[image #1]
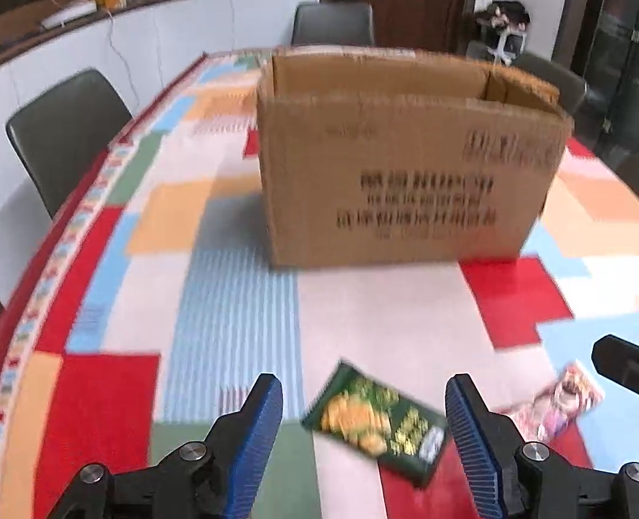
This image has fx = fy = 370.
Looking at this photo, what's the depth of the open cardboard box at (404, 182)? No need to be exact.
About 0.25m from the camera.
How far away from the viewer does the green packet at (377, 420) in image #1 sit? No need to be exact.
It's 0.20m away.
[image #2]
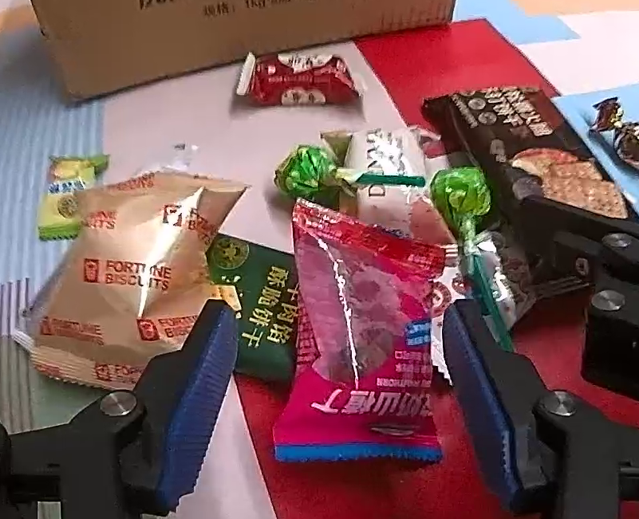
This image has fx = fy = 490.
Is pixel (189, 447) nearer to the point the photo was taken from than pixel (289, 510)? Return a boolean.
True
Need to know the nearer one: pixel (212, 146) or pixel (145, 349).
Should be pixel (145, 349).
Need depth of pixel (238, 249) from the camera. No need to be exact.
0.17m from the camera.
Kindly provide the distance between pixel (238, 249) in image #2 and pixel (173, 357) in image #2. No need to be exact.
~0.08m
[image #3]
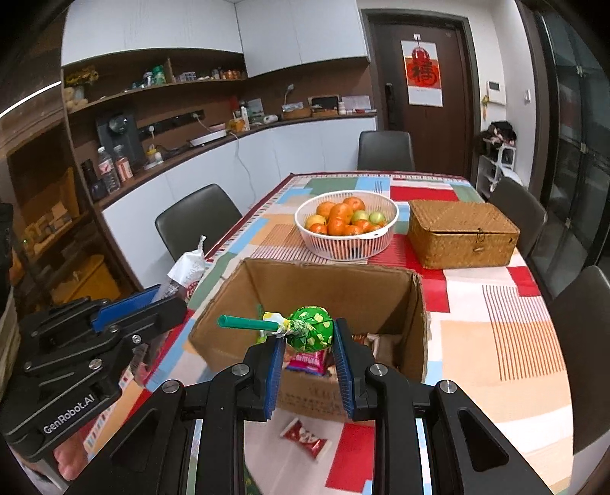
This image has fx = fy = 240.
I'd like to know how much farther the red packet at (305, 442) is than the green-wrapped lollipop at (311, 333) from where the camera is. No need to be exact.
Looks like 0.12m.
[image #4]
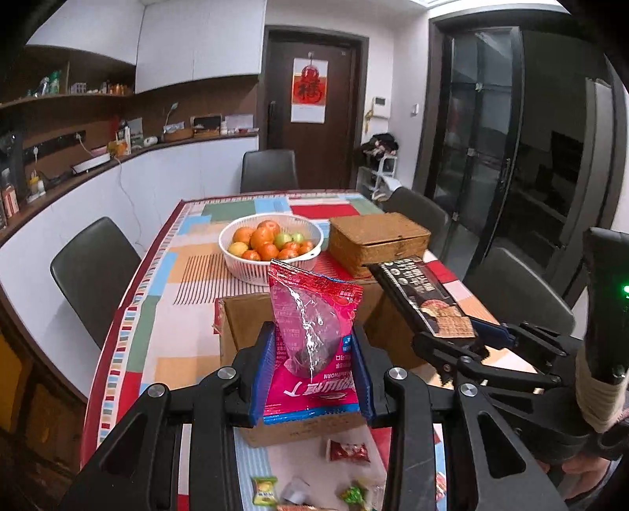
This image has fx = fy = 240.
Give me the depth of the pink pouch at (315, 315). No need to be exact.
Around 0.12m.
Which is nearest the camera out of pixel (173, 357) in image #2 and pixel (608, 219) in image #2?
It's pixel (173, 357) in image #2.
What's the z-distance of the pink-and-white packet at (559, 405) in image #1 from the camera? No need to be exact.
Close to 0.19m.
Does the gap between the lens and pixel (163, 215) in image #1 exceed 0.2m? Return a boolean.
True
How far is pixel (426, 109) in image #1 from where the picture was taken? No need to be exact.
Pixel (426, 109) in image #1 sits about 0.21m away.
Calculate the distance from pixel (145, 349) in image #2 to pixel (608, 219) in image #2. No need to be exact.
I'd say 0.15m.
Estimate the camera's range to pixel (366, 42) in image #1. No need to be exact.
About 1.46m.
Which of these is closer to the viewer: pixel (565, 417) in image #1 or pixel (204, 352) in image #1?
Pixel (565, 417) in image #1 is nearer.
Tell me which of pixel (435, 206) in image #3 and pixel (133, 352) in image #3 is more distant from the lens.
Farther: pixel (435, 206) in image #3
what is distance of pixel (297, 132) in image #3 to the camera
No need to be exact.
Somewhere near 1.72m.
